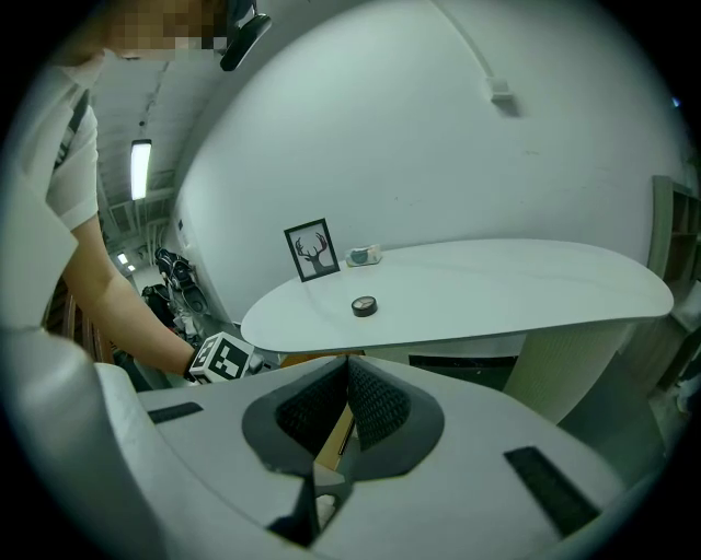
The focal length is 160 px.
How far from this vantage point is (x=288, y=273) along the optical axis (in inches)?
44.19

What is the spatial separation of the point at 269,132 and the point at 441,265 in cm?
115.0

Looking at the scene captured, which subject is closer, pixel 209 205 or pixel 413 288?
pixel 413 288

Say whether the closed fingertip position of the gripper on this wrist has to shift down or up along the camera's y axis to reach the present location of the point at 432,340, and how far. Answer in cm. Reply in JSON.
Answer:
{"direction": "down", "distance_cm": 3.2}

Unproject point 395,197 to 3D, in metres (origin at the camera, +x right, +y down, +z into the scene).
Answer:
(0.189, -0.336, 0.642)

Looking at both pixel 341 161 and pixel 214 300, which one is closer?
pixel 341 161

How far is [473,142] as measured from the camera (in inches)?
16.75

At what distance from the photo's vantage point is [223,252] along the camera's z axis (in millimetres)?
1473

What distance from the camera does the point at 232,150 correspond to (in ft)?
2.997

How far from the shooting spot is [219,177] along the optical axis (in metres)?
1.092

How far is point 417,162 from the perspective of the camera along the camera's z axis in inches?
21.63

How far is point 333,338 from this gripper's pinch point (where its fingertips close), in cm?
16.8

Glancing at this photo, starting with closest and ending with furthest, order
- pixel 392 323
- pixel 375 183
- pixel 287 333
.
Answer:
1. pixel 392 323
2. pixel 287 333
3. pixel 375 183

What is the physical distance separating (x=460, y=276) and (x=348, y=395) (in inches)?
14.06

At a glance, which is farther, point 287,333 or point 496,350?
point 496,350

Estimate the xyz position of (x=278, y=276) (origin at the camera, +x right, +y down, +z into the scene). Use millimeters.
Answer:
(-537, -12, 1184)

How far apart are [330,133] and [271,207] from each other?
0.571 metres

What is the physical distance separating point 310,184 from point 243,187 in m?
0.635

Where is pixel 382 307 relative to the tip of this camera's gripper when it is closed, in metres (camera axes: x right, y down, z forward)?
(0.069, 0.005, 0.208)

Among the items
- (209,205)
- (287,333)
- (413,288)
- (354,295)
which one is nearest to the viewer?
(287,333)

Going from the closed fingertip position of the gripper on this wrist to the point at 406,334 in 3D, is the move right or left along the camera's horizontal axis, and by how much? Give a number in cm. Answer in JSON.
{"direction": "right", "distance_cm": 8.9}

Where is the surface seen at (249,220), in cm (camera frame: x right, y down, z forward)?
(-76.1, -43.2, 110.0)

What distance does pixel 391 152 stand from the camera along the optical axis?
572 mm

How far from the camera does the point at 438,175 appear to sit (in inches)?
21.14

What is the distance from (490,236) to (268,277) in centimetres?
140.9

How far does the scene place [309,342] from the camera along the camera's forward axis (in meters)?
0.270

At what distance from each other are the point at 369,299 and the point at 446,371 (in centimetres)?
89.8
